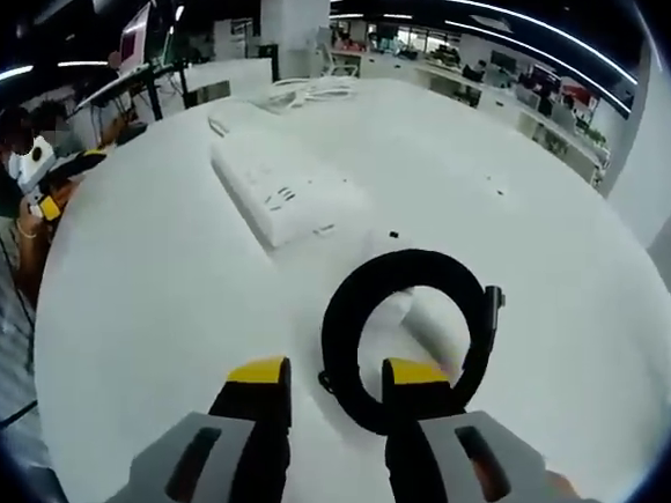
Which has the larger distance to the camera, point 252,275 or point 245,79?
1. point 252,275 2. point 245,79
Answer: 2
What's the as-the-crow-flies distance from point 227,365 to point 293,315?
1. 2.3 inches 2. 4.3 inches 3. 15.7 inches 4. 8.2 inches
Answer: 1
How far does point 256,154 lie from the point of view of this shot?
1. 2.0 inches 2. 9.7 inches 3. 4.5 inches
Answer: 2
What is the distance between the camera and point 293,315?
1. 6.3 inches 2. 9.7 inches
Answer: 1
